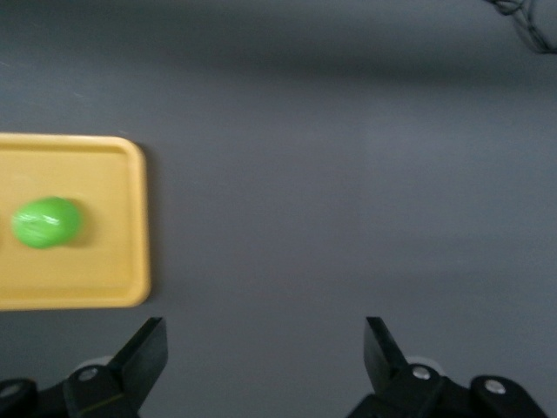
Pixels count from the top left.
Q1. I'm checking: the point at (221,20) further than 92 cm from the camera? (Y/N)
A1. N

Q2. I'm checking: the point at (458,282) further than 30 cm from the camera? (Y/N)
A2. Y

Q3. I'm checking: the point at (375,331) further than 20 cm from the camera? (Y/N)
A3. N

